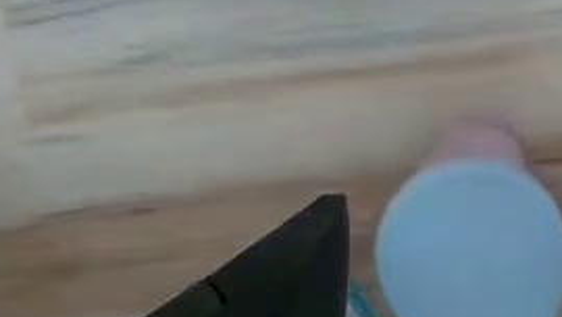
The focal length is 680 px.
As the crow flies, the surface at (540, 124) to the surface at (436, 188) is 0.061 metres.
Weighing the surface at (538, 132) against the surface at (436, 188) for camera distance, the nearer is the surface at (436, 188).
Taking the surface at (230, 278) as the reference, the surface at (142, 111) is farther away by 0.085 metres.
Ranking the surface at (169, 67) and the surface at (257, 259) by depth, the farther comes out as the surface at (169, 67).
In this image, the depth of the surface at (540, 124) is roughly 0.140 metres.
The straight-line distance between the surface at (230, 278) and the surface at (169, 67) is 0.091 metres.
